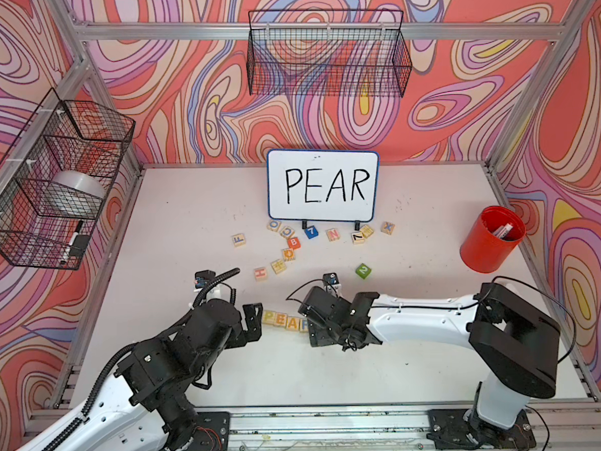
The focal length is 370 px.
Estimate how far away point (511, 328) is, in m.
0.512
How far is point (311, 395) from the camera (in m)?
0.798
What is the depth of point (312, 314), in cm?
69.6
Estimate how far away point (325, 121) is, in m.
1.148
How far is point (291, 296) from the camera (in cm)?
75.7
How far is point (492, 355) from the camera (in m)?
0.449
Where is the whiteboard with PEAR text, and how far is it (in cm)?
(304, 185), 102.4 cm
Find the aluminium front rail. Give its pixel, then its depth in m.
(335, 434), 0.766 m
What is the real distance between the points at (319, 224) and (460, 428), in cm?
56.3
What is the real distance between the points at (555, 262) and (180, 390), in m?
0.955
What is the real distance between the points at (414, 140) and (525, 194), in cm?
35.9
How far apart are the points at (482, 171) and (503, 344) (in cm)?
88.9
